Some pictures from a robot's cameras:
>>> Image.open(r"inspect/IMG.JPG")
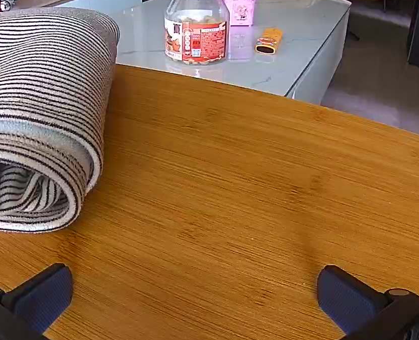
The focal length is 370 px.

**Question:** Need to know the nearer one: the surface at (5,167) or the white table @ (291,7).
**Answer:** the surface at (5,167)

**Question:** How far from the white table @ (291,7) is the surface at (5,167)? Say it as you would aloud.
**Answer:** one hundred sixteen centimetres

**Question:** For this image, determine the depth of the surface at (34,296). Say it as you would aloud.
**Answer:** ten centimetres

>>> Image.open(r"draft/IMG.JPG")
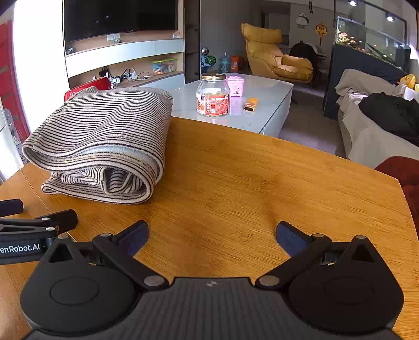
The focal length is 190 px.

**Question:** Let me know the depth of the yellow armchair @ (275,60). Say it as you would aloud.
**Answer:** one hundred eighty-one centimetres

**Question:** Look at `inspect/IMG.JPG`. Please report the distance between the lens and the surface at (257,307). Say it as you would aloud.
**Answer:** fifteen centimetres

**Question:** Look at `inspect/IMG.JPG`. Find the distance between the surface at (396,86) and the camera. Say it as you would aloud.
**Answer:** one hundred sixty-seven centimetres

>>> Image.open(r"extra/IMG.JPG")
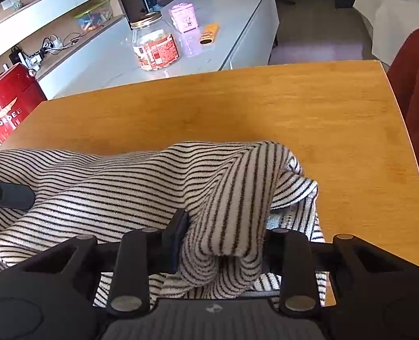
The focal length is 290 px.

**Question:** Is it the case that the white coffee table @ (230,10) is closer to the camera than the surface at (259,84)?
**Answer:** no

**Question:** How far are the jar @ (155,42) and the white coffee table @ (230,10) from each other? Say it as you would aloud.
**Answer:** forty-eight centimetres

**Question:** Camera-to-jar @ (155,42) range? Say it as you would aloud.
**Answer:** seventy centimetres

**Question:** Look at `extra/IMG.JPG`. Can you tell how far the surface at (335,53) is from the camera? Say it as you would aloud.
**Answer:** one hundred thirty-eight centimetres

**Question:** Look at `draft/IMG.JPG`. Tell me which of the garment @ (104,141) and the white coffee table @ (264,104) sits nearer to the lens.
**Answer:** the garment

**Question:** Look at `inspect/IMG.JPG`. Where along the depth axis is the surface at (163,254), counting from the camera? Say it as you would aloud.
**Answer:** seventeen centimetres

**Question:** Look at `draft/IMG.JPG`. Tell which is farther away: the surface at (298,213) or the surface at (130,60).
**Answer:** the surface at (130,60)

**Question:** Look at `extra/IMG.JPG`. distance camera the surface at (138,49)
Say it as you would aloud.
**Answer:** seventy-one centimetres

